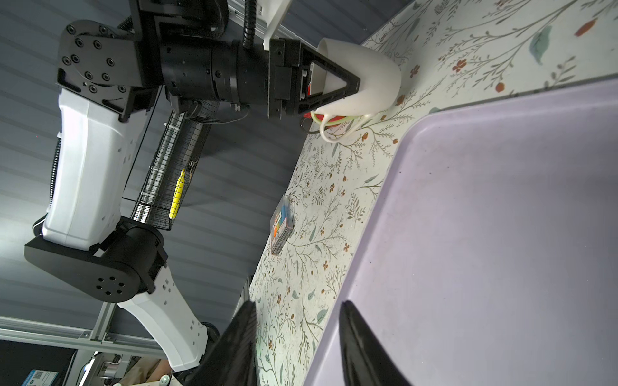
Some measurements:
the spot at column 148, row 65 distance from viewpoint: 20.5cm
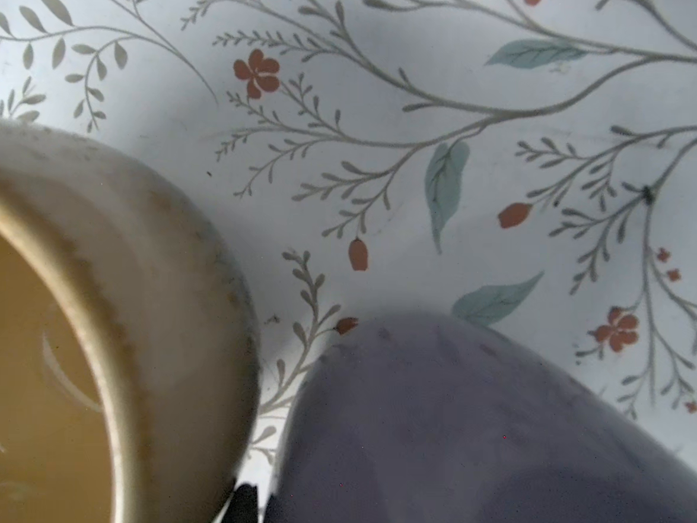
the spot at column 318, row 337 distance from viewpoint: 13.6cm
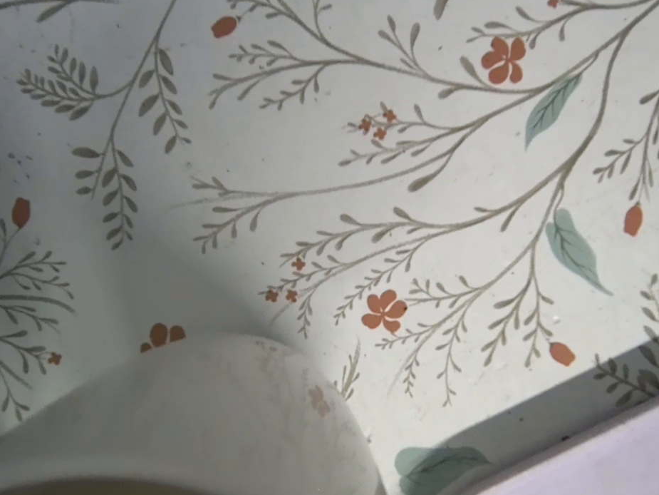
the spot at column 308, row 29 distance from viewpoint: 17.2cm
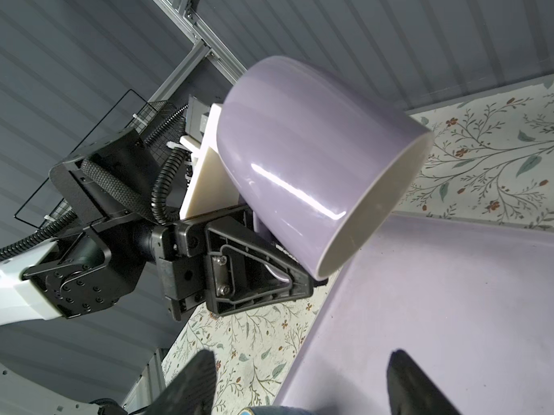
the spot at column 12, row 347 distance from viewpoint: 66.4cm
